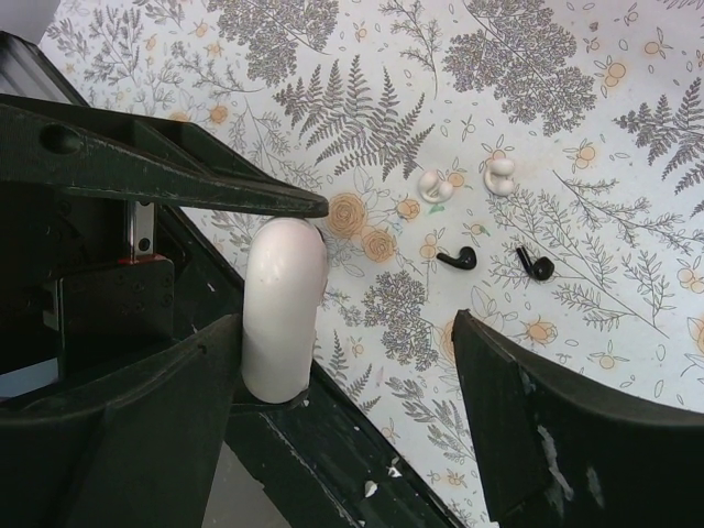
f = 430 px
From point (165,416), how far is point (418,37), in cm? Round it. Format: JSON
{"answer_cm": 36}
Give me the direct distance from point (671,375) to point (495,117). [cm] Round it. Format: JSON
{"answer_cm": 22}
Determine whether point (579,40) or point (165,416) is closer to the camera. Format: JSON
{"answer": "point (165,416)"}
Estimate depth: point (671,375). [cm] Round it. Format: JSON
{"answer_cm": 29}
